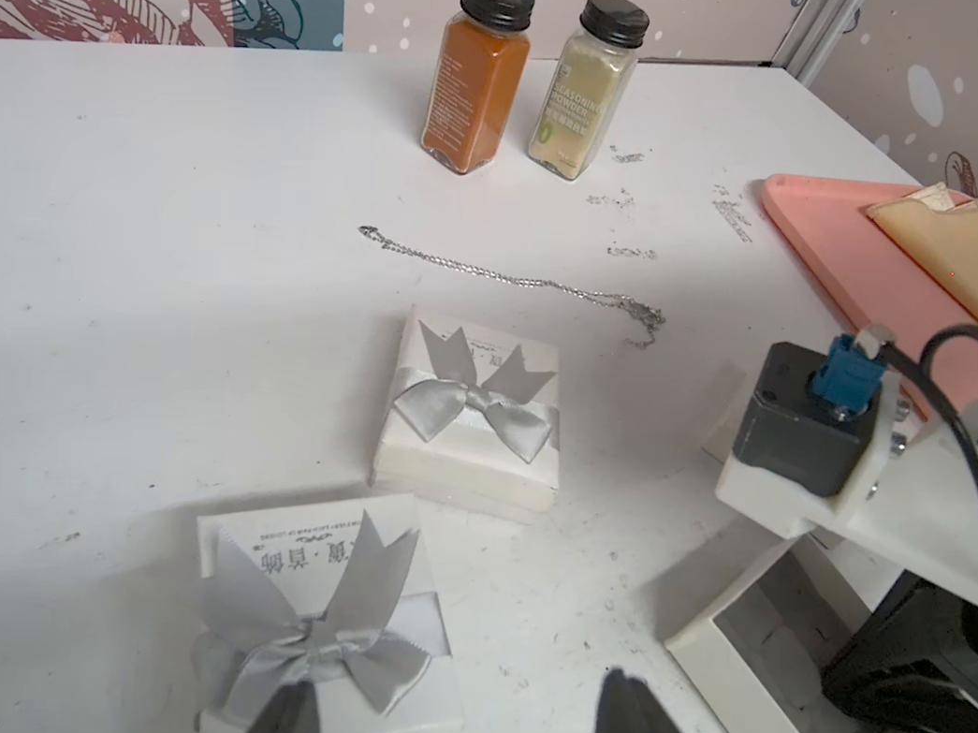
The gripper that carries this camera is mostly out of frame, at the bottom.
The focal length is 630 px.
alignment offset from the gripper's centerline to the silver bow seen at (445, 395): 0.005 m to the left, 0.043 m down
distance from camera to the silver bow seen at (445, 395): 0.256 m
